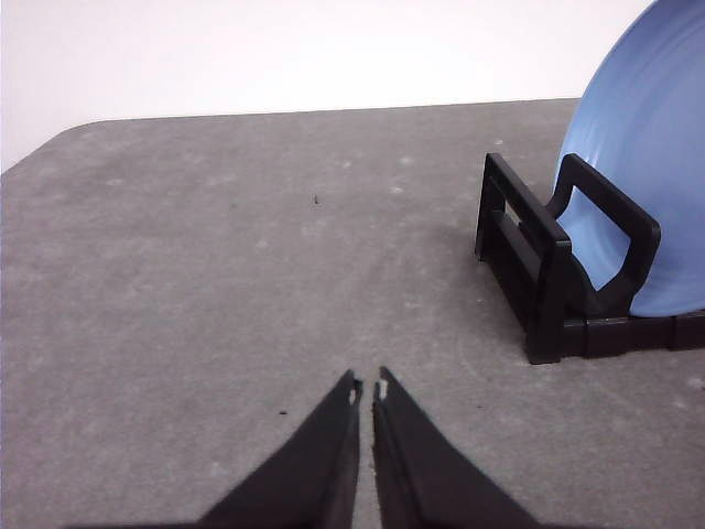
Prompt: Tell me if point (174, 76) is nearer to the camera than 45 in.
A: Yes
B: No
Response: A

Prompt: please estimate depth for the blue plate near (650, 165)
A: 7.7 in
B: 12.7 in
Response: B

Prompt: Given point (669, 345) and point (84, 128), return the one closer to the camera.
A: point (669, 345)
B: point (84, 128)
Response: A

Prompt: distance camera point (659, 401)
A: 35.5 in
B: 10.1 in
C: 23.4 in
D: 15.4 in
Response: B

